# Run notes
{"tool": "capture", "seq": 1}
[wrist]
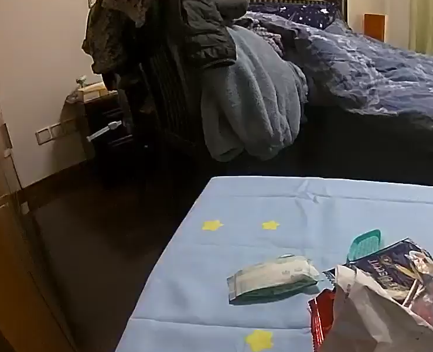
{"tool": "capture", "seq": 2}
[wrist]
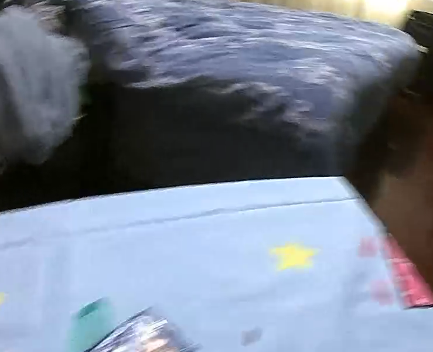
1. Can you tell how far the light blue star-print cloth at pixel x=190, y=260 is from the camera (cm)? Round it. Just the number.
36
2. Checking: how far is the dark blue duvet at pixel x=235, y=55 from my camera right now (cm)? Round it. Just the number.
83
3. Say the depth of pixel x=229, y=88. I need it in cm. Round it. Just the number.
73
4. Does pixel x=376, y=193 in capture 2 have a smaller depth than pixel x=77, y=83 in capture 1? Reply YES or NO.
YES
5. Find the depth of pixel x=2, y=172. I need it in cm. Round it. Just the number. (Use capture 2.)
72
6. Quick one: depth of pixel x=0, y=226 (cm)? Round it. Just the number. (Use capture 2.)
42
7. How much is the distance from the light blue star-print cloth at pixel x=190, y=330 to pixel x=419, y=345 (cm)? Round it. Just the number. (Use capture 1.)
21
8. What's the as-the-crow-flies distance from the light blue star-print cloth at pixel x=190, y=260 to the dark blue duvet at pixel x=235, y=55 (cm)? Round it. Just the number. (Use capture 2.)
61
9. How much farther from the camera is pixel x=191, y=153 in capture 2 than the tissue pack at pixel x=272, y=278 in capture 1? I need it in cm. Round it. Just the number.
49
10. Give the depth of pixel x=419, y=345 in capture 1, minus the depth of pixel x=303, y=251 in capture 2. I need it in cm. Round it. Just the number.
-14
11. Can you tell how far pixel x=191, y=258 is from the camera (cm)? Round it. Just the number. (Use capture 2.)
36
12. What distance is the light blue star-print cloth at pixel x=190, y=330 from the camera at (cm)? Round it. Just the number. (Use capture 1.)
32
